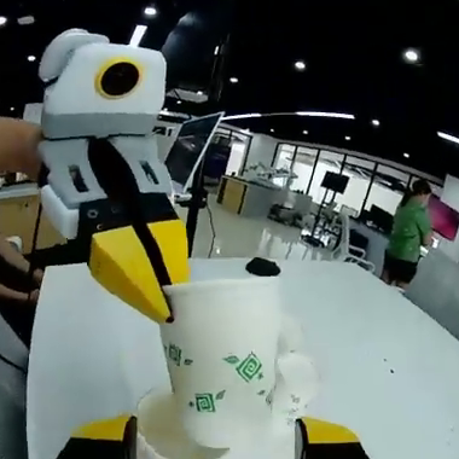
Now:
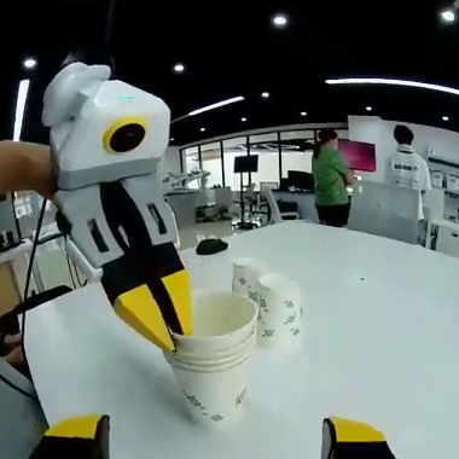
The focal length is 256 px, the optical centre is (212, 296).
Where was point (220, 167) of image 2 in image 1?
[309, 174]
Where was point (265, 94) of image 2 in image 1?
[375, 122]
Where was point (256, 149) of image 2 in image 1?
[350, 170]
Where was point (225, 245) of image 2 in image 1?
[277, 271]
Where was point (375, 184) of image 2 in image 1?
[447, 258]
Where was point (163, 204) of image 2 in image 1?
moved
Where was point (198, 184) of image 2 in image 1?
[283, 183]
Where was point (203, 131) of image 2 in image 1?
[305, 133]
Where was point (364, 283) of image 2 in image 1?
[388, 373]
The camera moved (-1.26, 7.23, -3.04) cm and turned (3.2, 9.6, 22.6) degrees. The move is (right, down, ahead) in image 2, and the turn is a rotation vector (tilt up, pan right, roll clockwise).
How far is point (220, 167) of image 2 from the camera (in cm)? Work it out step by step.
Match in image 1: (309, 174)
Lens distortion: too large to triangulate
Depth by eye ≈ 530.3 cm
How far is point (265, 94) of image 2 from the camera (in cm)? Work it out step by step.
Match in image 1: (375, 122)
Lens distortion: too large to triangulate
Depth by eye ≈ 320.6 cm
